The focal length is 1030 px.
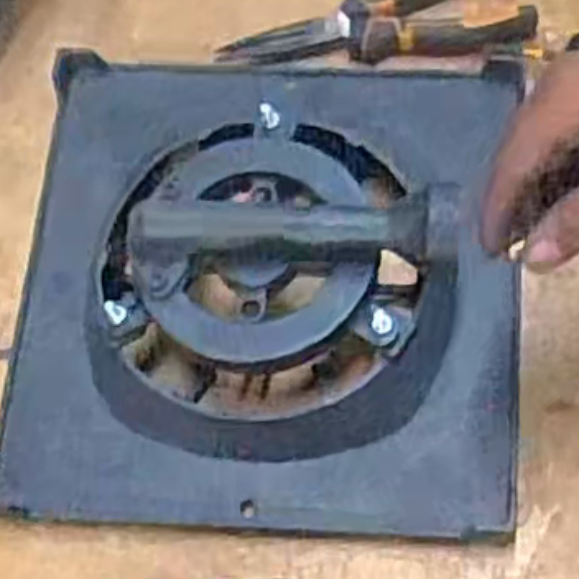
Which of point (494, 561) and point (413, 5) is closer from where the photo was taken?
point (494, 561)

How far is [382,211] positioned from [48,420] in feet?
0.75

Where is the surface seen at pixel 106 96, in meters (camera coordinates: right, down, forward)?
(-0.113, -0.119, 0.676)

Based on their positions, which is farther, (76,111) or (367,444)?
(76,111)

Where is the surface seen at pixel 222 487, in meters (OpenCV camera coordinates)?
(-0.037, 0.113, 0.587)

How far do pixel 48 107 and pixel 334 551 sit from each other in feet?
1.12

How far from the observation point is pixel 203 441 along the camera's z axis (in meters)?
0.60

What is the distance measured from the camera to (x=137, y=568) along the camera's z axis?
1.912 ft

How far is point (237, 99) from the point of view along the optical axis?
686 millimetres

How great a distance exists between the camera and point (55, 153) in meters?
0.66

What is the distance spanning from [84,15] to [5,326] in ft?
0.71

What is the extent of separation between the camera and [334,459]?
58.0cm

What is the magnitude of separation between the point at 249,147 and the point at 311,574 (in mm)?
244

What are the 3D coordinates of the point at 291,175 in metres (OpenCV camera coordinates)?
(0.002, -0.065, 0.602)

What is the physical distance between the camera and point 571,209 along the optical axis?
0.43 m

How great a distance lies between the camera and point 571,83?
0.42 metres

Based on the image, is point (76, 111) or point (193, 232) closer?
point (193, 232)

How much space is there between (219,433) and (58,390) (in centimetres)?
9.7

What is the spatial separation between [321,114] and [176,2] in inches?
5.53

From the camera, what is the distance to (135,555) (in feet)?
1.92

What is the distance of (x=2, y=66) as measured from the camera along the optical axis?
2.348ft
